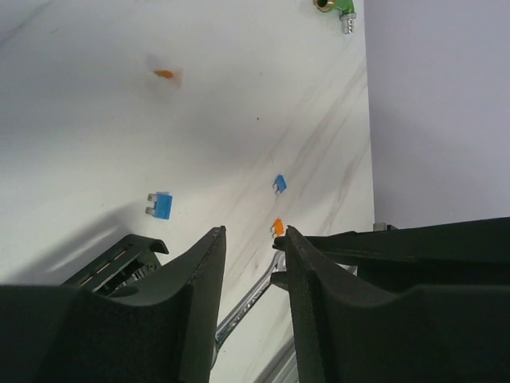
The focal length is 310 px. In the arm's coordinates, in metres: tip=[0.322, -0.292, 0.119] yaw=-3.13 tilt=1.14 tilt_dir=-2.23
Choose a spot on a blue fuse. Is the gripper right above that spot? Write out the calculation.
Blue fuse: pixel (162, 199)
Going straight down, the gripper lands at: (118, 211)
Error right in the image ~ 0.035 m
Error up in the image ~ 0.006 m
Image right, in the arm's axes = (cos(yaw), sin(yaw)) = (cos(-3.13), sin(-3.13)) = (-1.000, -0.012)
Image up, in the arm's axes = (-sin(yaw), cos(yaw)) = (0.012, -1.000)
Move = error right * image right + error up * image up = 0.035 * (-1.000, -0.012) + 0.006 * (0.012, -1.000) = (-0.035, -0.006) m
Target = tip + move = (0.322, -0.292) + (-0.035, -0.006) = (0.287, -0.298) m
Length of the move = sqrt((-0.035)**2 + (-0.006)**2) = 0.036 m
Lined up (within 0.02 m)? 0.036 >= 0.02, so no
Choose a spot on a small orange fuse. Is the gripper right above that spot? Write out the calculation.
Small orange fuse: pixel (276, 229)
Going straight down, the gripper lands at: (118, 211)
Error right in the image ~ 0.193 m
Error up in the image ~ -0.043 m
Image right, in the arm's axes = (cos(yaw), sin(yaw)) = (cos(-3.13), sin(-3.13)) = (-1.000, -0.012)
Image up, in the arm's axes = (-sin(yaw), cos(yaw)) = (0.012, -1.000)
Move = error right * image right + error up * image up = 0.193 * (-1.000, -0.012) + (-0.043) * (0.012, -1.000) = (-0.194, 0.041) m
Target = tip + move = (0.322, -0.292) + (-0.194, 0.041) = (0.128, -0.251) m
Length of the move = sqrt((-0.194)**2 + 0.041**2) = 0.198 m
Lined up (within 0.02 m)? 0.198 >= 0.02, so no
